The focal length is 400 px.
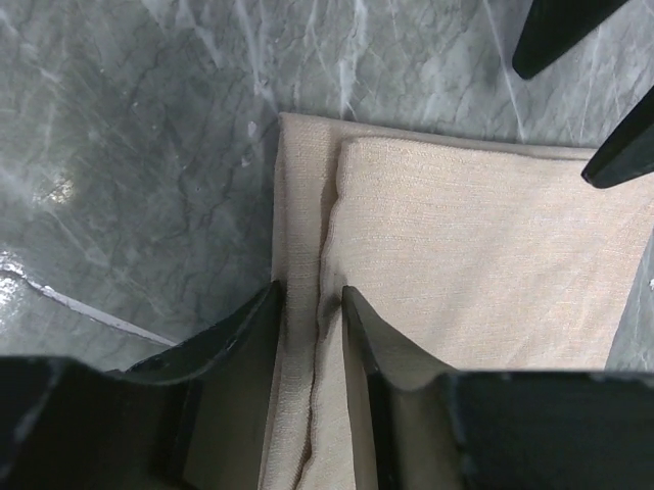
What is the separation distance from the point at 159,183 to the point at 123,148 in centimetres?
1.5

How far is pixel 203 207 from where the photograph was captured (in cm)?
13.6

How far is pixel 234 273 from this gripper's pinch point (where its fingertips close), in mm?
29

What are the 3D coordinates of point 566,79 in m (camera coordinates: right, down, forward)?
(0.122, -0.086, 0.201)

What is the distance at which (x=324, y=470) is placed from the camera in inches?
7.03

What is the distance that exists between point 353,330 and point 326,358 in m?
0.061

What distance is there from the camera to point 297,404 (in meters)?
0.162

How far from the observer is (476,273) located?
192 millimetres

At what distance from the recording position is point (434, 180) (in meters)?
0.165

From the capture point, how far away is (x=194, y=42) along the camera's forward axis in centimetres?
12.4

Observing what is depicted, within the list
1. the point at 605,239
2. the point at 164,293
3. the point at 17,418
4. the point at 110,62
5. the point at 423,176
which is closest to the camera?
the point at 17,418

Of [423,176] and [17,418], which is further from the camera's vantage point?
[423,176]

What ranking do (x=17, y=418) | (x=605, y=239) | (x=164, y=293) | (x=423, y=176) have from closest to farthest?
(x=17, y=418) → (x=164, y=293) → (x=423, y=176) → (x=605, y=239)

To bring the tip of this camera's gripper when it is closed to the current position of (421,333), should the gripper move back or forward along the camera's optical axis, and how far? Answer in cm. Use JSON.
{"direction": "forward", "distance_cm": 3.6}

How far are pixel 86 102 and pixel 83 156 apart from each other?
0.016 metres

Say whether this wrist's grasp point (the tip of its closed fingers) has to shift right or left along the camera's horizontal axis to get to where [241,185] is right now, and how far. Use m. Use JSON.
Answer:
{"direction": "left", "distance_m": 0.024}

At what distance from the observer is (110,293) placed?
12.9cm

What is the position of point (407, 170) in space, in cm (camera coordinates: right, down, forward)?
(3.2, -3.0, 15.7)

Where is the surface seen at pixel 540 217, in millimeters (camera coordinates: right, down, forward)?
(109, -15, 202)

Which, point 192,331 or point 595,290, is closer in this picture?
point 192,331

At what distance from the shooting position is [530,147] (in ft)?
0.636

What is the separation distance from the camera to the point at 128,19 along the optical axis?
0.115m

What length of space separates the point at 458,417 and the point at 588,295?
0.258 meters

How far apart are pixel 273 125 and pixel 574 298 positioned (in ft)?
0.675

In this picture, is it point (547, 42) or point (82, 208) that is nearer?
point (82, 208)

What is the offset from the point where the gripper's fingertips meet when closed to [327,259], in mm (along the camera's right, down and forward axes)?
(7, -13, 1)

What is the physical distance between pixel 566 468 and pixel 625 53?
268 mm
